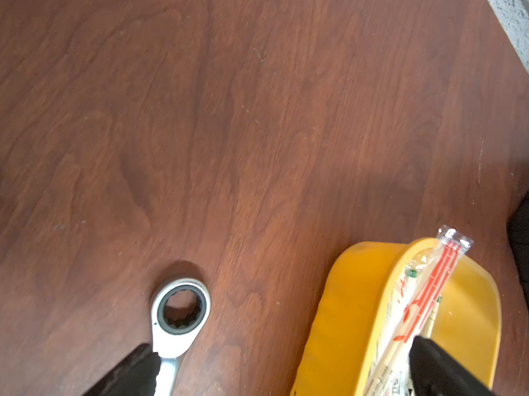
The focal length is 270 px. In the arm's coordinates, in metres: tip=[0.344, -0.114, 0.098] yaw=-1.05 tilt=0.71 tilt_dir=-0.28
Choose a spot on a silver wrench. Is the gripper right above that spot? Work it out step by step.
Silver wrench: at (175, 335)
Spot straight below the gripper: (218, 281)
Error right in the picture: about -0.027 m
Error up in the picture: about -0.020 m
Picture right, in the arm's axes = (cos(yaw), sin(yaw)) = (cos(-1.05), sin(-1.05)) = (0.498, -0.867)
Picture up, in the arm's axes = (-sin(yaw), cos(yaw)) = (0.867, 0.498)
Move = error right * picture right + error up * picture up = -0.027 * (0.498, -0.867) + (-0.020) * (0.867, 0.498) = (-0.031, 0.013) m
Target = tip + move = (0.344, -0.114) + (-0.031, 0.013) = (0.313, -0.101) m
Distance to move = sqrt((-0.031)^2 + 0.013^2) = 0.034 m
Lined up (within 0.02 m)? 0.034 >= 0.02, so no
